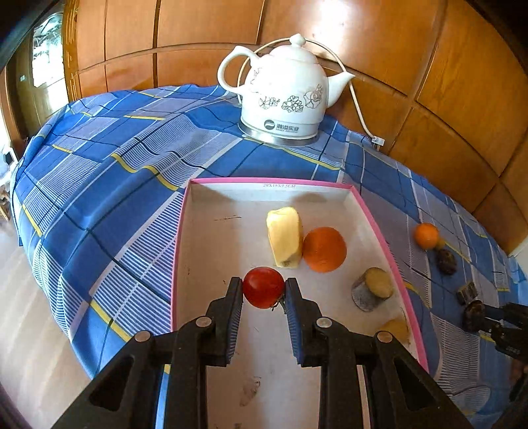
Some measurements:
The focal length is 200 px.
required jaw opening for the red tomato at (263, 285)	23 millimeters
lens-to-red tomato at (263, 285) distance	109 millimeters
